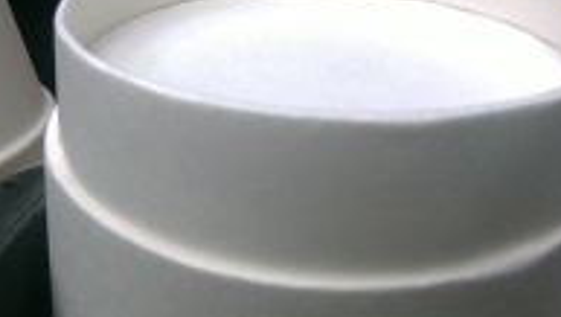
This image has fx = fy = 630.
Q: How far off is pixel (27,146) from whoever took this picture? Tell me briefly.
A: The camera is 20.1 centimetres from pixel (27,146).
Q: The cup at pixel (332,187) is how far from the camera? Tell me briefly.
A: I'd say 5.1 centimetres.
Q: how far apart pixel (364,91) and pixel (88,7)
Tell me briefly.
A: roughly 3.5 centimetres
